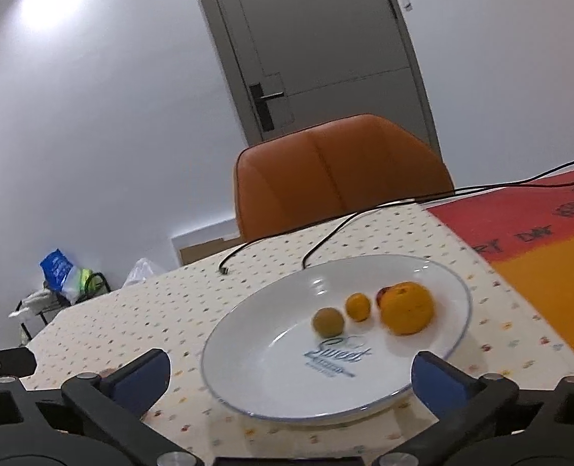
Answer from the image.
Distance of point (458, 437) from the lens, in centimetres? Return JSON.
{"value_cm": 5.9}
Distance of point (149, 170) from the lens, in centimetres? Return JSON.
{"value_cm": 181.1}
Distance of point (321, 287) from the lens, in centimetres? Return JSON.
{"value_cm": 36.2}
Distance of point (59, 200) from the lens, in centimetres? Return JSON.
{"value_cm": 184.8}
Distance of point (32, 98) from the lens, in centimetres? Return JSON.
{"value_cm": 168.5}
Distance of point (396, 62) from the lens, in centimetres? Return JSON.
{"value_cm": 164.6}
